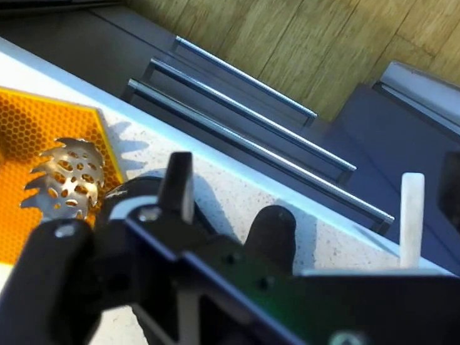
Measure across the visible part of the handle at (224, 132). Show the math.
True size ≈ 32.4 cm
Endpoints: (131, 79), (388, 227)
Size in the image = √((388 − 131)² + (227 − 79)²) = 297 px
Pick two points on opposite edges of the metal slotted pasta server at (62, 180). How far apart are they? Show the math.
True size ≈ 5.9 cm
Endpoints: (34, 167), (101, 198)
Size in the image = √((101 − 34)² + (198 − 167)²) = 74 px
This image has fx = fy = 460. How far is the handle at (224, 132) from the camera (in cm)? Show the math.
Depth = focal length × true size / size in the image = 460 × 32.4 / 297 = 50.2 cm
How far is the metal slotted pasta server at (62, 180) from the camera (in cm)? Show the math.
Depth = focal length × true size / size in the image = 460 × 5.9 / 74 = 36.7 cm
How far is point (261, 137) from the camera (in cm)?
60.5
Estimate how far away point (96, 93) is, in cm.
40.9
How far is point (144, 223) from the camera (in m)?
0.112
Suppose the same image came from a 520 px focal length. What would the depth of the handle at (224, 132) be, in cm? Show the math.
Depth = focal length × true size / size in the image = 520 × 32.4 / 297 = 56.7 cm
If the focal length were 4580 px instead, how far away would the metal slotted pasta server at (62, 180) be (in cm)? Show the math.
Depth = focal length × true size / size in the image = 4580 × 5.9 / 74 = 365.2 cm
